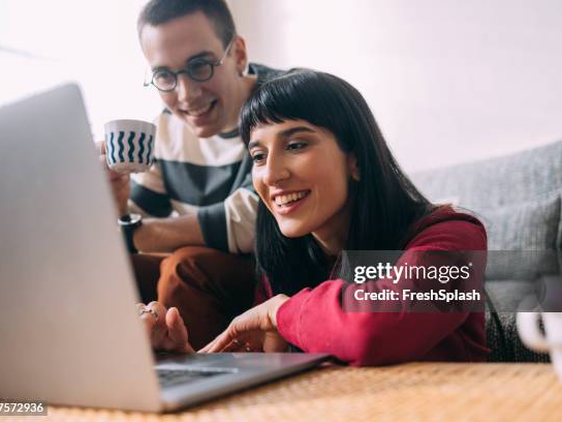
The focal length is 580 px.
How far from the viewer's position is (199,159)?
170cm

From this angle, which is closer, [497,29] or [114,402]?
[114,402]

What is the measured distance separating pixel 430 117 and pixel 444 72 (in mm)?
185

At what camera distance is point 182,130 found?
1767mm

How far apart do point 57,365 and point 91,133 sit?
0.64 feet

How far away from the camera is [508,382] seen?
52 centimetres

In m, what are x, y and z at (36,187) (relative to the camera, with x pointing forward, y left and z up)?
(0.46, 0.19, 0.02)

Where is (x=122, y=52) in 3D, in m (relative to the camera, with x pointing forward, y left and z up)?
(2.89, 0.78, 0.78)

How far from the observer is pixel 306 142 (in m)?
1.10

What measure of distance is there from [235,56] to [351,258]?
0.87m

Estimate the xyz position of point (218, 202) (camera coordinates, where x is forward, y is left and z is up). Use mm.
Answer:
(1670, 178, 25)

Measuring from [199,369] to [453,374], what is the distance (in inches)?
10.4

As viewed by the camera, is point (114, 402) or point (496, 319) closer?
point (114, 402)

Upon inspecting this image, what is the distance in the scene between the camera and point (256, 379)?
56 cm

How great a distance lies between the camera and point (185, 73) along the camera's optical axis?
1617 millimetres

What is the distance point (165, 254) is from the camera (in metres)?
1.59

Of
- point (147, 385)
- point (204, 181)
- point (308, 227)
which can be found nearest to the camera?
point (147, 385)

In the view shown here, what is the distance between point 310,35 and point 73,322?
2.63 m

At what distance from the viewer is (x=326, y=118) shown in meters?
1.11

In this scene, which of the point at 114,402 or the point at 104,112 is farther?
the point at 104,112

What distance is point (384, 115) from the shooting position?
101 inches

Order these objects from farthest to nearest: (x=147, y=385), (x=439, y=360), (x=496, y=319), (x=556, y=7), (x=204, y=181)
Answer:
(x=556, y=7) → (x=204, y=181) → (x=496, y=319) → (x=439, y=360) → (x=147, y=385)

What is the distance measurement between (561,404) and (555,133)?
1.86 metres
